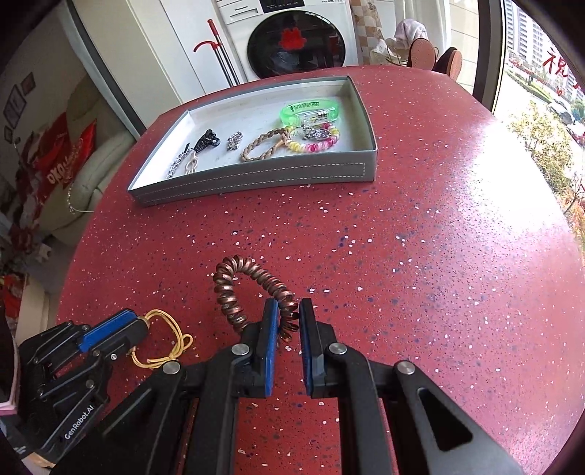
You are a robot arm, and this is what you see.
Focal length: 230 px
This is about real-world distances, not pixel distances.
- pixel 376,259 distance from pixel 289,390: 109 mm.
- est. distance pixel 150,163 to pixel 311,289: 278 mm.
- pixel 311,289 depth estimate: 156 mm.
